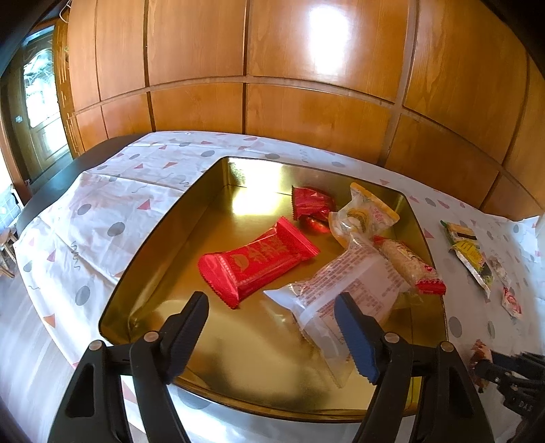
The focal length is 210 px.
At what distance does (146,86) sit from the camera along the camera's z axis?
493mm

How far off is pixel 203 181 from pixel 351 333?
0.24 meters

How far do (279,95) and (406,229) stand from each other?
0.43 metres

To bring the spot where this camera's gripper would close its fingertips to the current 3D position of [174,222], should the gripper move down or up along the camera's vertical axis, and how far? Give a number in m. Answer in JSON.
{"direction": "up", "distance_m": 0.051}

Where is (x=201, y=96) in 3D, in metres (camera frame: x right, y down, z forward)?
(-0.204, -0.414, 0.495)

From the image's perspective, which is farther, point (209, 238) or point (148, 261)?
point (209, 238)

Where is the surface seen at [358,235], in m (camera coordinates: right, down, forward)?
(0.082, -0.001, 0.185)

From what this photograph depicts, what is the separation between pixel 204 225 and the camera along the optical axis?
0.863 ft

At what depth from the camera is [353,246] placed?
174 millimetres

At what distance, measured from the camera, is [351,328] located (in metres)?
0.09

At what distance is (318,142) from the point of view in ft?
1.64

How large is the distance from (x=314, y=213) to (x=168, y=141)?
47.0 cm

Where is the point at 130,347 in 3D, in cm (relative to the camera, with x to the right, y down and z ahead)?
(-5.5, 4.4, 6.0)

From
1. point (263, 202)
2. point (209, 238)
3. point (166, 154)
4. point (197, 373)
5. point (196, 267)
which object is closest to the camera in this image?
point (197, 373)

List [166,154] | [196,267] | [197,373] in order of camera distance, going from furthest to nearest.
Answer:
[166,154] > [196,267] > [197,373]

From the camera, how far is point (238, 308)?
0.19 meters

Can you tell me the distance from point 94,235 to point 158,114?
0.56 meters

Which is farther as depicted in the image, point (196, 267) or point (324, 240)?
point (324, 240)

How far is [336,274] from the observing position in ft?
0.53

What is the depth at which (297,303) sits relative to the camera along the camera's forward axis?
0.16 meters

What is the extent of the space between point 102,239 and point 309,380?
12.44 inches

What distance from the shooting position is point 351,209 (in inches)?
9.58

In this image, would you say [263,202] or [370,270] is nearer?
[370,270]

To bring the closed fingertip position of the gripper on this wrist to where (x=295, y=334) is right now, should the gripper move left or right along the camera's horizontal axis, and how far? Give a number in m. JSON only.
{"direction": "right", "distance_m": 0.023}

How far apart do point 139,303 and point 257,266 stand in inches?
4.92

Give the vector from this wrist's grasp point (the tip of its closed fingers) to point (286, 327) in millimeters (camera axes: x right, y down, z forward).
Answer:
(15, 49, 49)

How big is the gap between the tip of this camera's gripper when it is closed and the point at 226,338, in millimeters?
79
